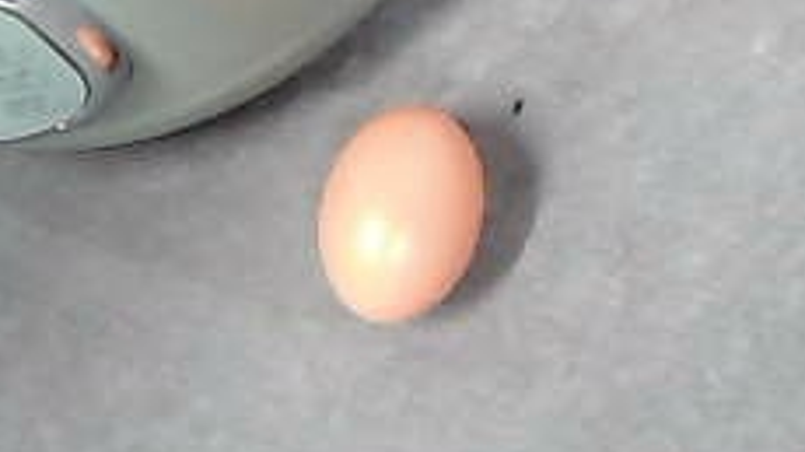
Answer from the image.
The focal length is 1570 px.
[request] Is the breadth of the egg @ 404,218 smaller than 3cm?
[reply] No
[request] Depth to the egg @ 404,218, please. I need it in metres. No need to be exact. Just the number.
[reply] 0.40
